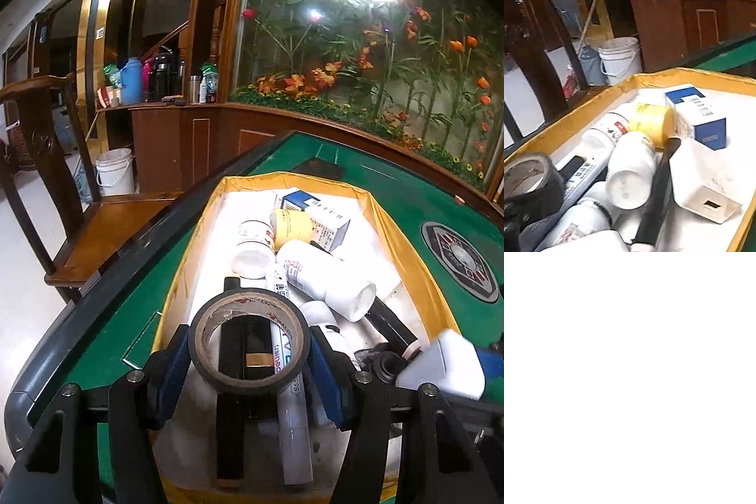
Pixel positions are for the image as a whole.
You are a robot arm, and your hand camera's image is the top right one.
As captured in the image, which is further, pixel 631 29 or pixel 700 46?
pixel 631 29

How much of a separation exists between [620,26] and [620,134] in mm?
2033

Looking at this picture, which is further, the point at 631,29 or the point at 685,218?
the point at 631,29

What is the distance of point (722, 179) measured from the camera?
17.6 cm

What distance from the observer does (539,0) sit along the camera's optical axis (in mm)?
3177

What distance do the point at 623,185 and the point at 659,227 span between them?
0.036 metres

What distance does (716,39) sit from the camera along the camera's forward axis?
1449 mm

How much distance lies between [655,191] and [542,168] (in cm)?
8.2

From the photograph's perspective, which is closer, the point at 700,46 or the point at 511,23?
the point at 511,23

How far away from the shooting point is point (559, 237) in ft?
0.493

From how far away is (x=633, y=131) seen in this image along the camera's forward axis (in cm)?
23.6

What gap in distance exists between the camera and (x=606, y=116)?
257 mm

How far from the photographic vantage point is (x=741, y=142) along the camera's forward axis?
0.249 metres

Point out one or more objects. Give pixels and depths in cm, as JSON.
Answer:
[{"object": "white charger block", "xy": [699, 183], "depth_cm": 16.3}]

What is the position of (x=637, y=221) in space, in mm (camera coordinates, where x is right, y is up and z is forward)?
(6, -66, 185)

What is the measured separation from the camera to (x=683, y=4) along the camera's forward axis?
1.378 meters

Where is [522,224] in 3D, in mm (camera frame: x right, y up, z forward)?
(-57, -52, 131)

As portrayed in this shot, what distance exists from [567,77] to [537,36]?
65.87 inches
